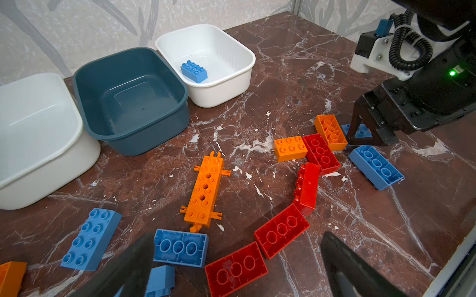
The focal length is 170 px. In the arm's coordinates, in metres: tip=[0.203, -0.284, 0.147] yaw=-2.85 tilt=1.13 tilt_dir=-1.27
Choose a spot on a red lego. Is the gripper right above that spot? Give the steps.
Red lego: pixel (238, 268)
Spot straight below the gripper: (236, 265)
Offset right in the image ≈ 0.002 m
Offset up in the image ≈ -0.003 m
Image right, in the arm's axes = (cos(yaw), sin(yaw)) = (cos(-2.85), sin(-2.85)) = (-0.958, -0.287)
Image up, in the arm's axes = (-sin(yaw), cos(yaw)) = (0.287, -0.958)
Move = offset right * image right + offset up * image up = 0.002 * (-0.958, -0.287) + (-0.003) * (0.287, -0.958) = (-0.003, 0.002) m
New position = tip + move = (0.203, -0.284) + (-0.003, 0.002) = (0.200, -0.282) m
Length of the move = sqrt((-0.003)^2 + 0.002^2) = 0.004 m
Lined up (within 0.02 m)? 0.004 < 0.02, so yes
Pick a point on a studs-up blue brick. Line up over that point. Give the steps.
Studs-up blue brick: pixel (83, 257)
Spot straight below the gripper: (236, 265)
Offset right in the image ≈ -0.181 m
Offset up in the image ≈ 0.009 m
Image right, in the arm's axes = (cos(yaw), sin(yaw)) = (cos(-2.85), sin(-2.85)) = (-0.958, -0.287)
Image up, in the arm's axes = (-sin(yaw), cos(yaw)) = (0.287, -0.958)
Move = offset right * image right + offset up * image up = -0.181 * (-0.958, -0.287) + 0.009 * (0.287, -0.958) = (0.176, 0.043) m
New position = tip + move = (0.203, -0.284) + (0.176, 0.043) = (0.379, -0.241) m
Length of the move = sqrt(0.176^2 + 0.043^2) = 0.181 m
Already lined up (within 0.02 m)? 0.181 >= 0.02, so no
